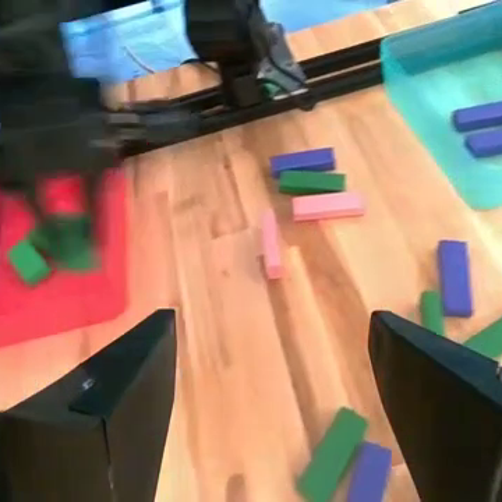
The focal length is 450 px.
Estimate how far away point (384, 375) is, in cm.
9.8
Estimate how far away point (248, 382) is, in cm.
41.1
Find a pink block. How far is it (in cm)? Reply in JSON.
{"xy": [339, 204], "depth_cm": 49.3}
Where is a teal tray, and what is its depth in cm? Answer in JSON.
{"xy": [494, 55], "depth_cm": 59.9}
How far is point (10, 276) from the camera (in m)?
0.537
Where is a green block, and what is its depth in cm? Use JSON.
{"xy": [333, 453], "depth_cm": 35.2}
